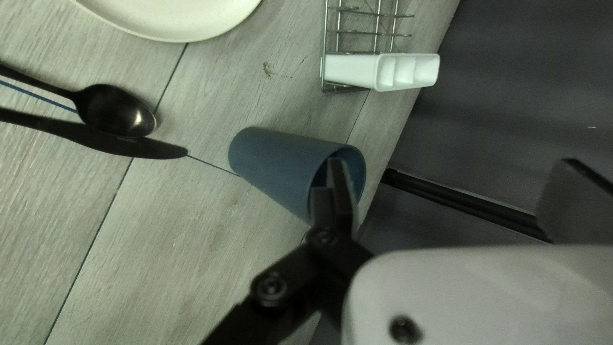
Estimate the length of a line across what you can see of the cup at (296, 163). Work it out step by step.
Actual size ~ 7.4 cm
Edge pixels: (288, 209), (302, 136)
Size in the image = sqrt((302 - 288)**2 + (209 - 136)**2) = 74 px
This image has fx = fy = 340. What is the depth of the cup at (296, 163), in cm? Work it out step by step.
Distance = focal length * actual size / size in the image = 340 * 7.4 / 74 = 34.0 cm
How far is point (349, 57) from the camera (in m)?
0.425
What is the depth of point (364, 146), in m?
0.609
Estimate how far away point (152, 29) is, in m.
0.305
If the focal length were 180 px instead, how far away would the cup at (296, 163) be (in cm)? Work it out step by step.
Distance = focal length * actual size / size in the image = 180 * 7.4 / 74 = 18.0 cm
